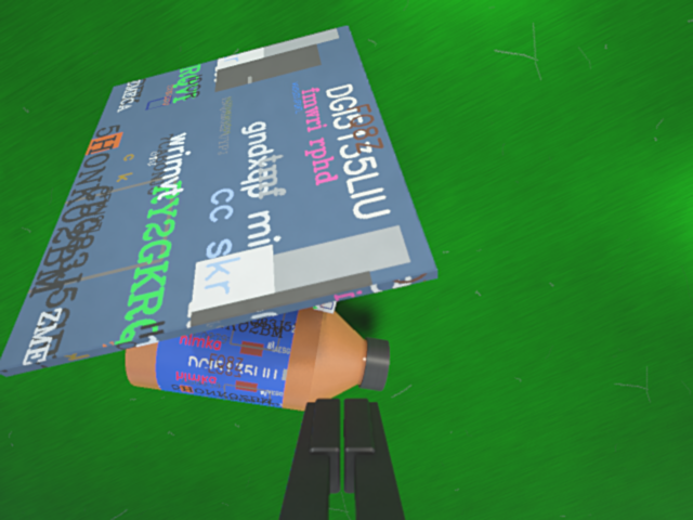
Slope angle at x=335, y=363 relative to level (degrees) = 40
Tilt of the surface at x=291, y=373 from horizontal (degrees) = 8
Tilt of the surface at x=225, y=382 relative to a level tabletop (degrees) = 13
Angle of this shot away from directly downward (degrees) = 15
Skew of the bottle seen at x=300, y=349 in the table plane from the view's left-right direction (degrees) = 10
